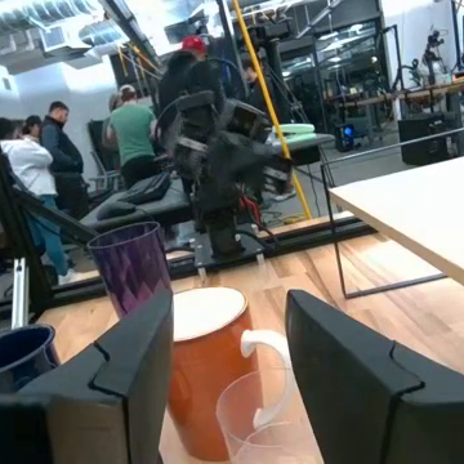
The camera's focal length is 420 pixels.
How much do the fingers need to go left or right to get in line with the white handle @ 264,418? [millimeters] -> Right 35 millimeters
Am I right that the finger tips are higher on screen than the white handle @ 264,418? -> Yes
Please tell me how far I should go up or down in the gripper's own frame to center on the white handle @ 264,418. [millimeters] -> Down 169 millimeters
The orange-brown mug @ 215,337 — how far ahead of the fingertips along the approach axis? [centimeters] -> Around 16.1 centimeters
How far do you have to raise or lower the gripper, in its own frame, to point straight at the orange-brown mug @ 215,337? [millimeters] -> Down 120 millimeters
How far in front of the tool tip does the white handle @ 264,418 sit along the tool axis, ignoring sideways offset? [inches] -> Around 5.3 inches
